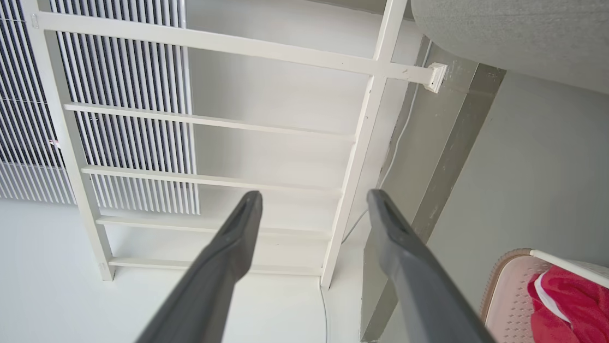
am i right that the surface at [327, 206] is further from camera than the surface at [536, 176] -> Yes.
Need to know the nearer one: the surface at [298, 21] or the surface at [250, 40]. -> The surface at [250, 40].
Determine whether the surface at [191, 145] is located at a distance greater than 20 in from the camera. -> Yes.
how far the surface at [287, 234] from the surface at [327, 206]
[inches] -> About 10.8 in.
Is the surface at [287, 234] less than 56 in away from where the picture was taken? -> Yes.
What is the true 3D distance from the surface at [174, 235] to the surface at [536, 176] in inches? -> About 47.5 in.
